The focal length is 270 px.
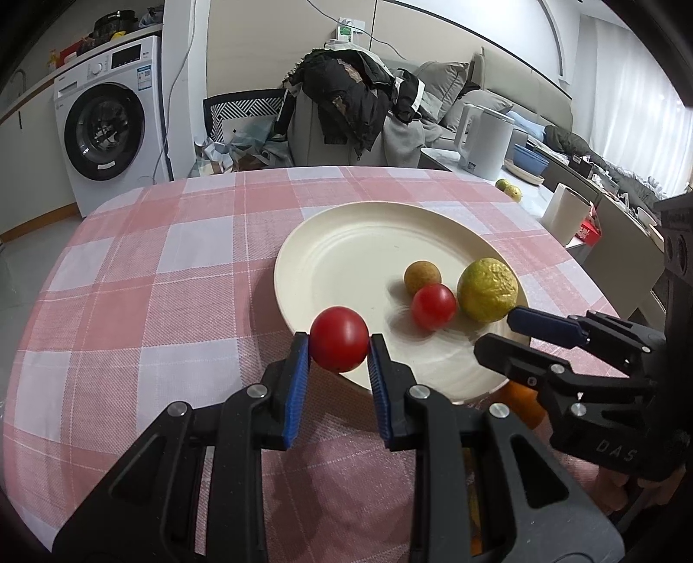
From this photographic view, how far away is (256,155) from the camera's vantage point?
1.526 m

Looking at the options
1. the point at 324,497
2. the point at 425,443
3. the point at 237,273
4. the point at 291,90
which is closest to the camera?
the point at 425,443

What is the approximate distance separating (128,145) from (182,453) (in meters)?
1.491

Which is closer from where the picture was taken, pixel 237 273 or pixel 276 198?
pixel 237 273

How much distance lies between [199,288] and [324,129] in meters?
1.143

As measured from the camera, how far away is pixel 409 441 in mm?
63

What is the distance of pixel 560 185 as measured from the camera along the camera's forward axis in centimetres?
58.7

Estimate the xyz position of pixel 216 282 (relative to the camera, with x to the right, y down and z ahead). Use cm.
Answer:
(-11.5, 1.0, 23.2)

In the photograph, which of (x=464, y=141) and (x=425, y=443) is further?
(x=464, y=141)

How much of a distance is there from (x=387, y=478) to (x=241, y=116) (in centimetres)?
228.8

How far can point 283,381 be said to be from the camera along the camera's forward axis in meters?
0.083

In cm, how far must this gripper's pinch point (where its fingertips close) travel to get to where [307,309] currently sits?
8.4

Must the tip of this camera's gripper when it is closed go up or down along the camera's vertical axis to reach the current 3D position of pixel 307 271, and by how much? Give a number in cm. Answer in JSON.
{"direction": "up", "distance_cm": 3.5}

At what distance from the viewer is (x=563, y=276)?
1.009ft

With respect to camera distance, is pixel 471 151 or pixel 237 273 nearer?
pixel 237 273

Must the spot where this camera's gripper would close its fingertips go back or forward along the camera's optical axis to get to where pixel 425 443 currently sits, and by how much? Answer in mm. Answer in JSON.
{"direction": "back", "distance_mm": 76}

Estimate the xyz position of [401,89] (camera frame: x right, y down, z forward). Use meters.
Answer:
(0.344, -1.005, 1.191)

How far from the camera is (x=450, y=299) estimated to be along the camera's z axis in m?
0.200

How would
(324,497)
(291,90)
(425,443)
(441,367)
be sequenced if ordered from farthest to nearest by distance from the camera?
(291,90) > (441,367) > (324,497) > (425,443)

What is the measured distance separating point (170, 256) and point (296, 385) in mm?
243

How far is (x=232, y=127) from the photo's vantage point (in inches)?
70.75

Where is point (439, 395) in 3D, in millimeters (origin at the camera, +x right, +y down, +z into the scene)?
(32, 39, 73)

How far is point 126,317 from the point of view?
0.185 m

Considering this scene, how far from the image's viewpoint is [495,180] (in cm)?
88.8

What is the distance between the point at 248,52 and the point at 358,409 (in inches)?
90.93

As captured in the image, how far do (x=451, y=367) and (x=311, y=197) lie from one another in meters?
0.278

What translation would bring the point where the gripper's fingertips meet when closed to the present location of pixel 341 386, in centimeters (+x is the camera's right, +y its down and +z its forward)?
(0.2, 4.6, 4.5)
